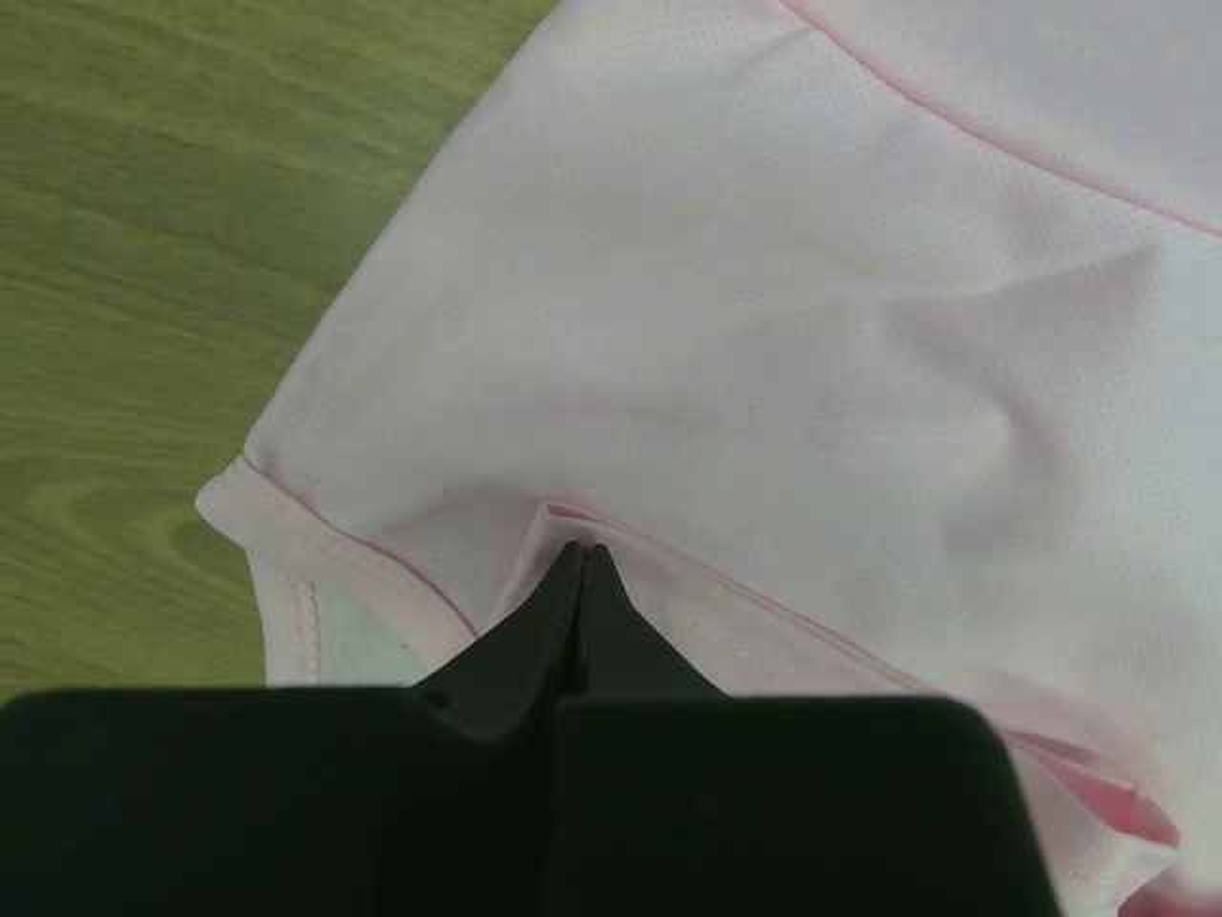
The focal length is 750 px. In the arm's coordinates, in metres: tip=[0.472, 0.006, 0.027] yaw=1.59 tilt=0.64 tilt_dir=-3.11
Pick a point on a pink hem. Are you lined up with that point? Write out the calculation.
Pink hem: pixel (745, 629)
Where the gripper would land if lowered vertically: (585, 553)
Gap right in the image ≈ 0.034 m
Gap up in the image ≈ -0.017 m
Image right, in the arm's axes = (cos(yaw), sin(yaw)) = (cos(1.59), sin(1.59)) = (-0.019, 1.000)
Image up, in the arm's axes = (-sin(yaw), cos(yaw)) = (-1.000, -0.019)
Move = gap right × image right + gap up × image up = 0.034 × (-0.019, 1.000) + (-0.017) × (-1.000, -0.019) = (0.016, 0.034) m
Target = tip + move = (0.472, 0.006) + (0.016, 0.034) = (0.488, 0.040) m
Length of the move = √(0.016² + 0.034²) = 0.038 m
Lined up (within 0.02 m)? 0.038 ≥ 0.02, so no
